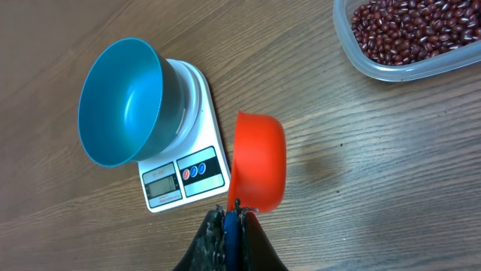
Determine the length of the orange-red scoop. Answer in centimeters. roughly 5.3 centimetres
Can you see whether the white scale or the orange-red scoop is farther from the camera? the white scale
Not the pixel distance, the real one: how far is the blue bowl at [131, 105] from the orange-red scoop at [258, 176] in centimeters? roughly 31.9 centimetres
